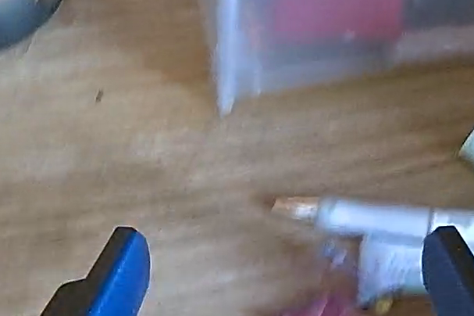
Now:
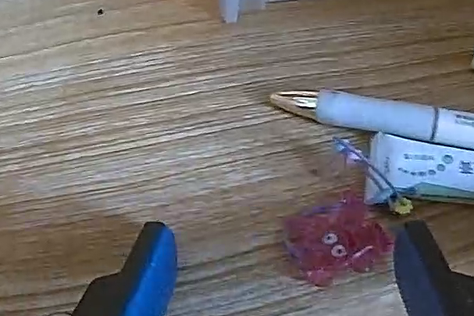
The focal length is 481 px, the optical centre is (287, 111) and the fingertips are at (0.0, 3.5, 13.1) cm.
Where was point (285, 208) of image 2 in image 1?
[274, 305]
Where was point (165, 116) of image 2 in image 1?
[162, 213]
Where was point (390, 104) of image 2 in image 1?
[379, 207]
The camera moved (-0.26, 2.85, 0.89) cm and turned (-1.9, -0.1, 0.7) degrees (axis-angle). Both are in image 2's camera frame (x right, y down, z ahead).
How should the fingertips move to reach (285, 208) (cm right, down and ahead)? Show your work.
In image 1: (274, 305)
Lens distortion: too large to triangulate
Depth by eye ≈ 13.8 cm
Right of the camera = (x - centre x) * depth / focal length = (285 - 287) * 13.8 / 481 = -0.1 cm
Down from the camera = (y - centre y) * depth / focal length = (208 - 111) * 13.8 / 481 = 2.8 cm
From the fingertips = (right, down, depth) - fingertips = (-0.1, 2.8, 13.8) - (0.0, 3.5, 13.1) = (-0.1, -0.7, 0.7) cm
Between the fingers? maybe
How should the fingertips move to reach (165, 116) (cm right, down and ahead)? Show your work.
In image 1: (162, 213)
Lens distortion: small
Without the rotation = (162, 213) rotated by (1.9, 0.1, -0.7) degrees = (165, 198)
Disparity in y = 198 - 116 = 82 px
Pixels from centre = 198 - 111 = 87 px
Depth = (focal length * move down - pixels from centre * move ahead) / disparity = (481 * 2.85 - 87 * 0.89) / 82 = (1370.85 - 77.43) / 82 = 1293.42 / 82 = 15.8 cm
Right of the camera = (x - centre x) * depth / focal length = (165 - 287) * 15.8 / 481 = -4.0 cm
Down from the camera = (y - centre y) * depth / focal length = (116 - 111) * 15.8 / 481 = 0.2 cm
From the fingertips = (right, down, depth) - fingertips = (-4.0, 0.2, 15.8) - (0.0, 3.5, 13.1) = (-4.0, -3.3, 2.7) cm
Between the fingers? no
